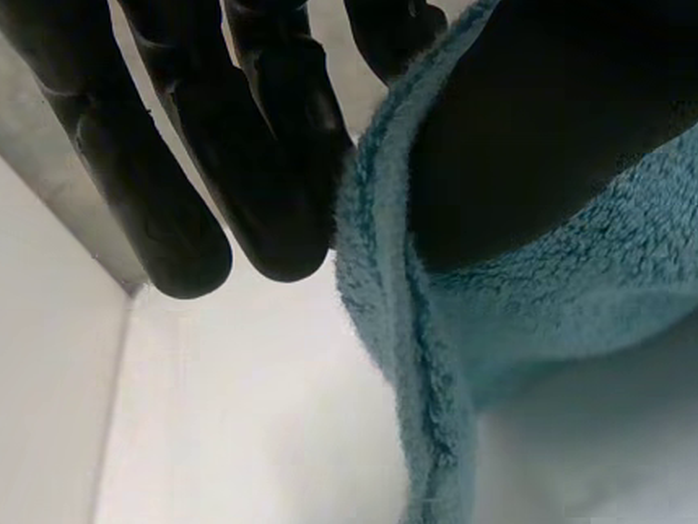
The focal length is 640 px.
Checking the spot at pixel (228, 419) against the spot at pixel (17, 274), the one with less depth is the spot at pixel (228, 419).
The distance from the camera to the spot at pixel (689, 337) is 26.4 cm.
Taking depth into account, the spot at pixel (228, 419) and the spot at pixel (222, 466) are 4.1 cm apart.
Comparing the spot at pixel (554, 399) with the spot at pixel (220, 449), the object at greater depth is the spot at pixel (220, 449).
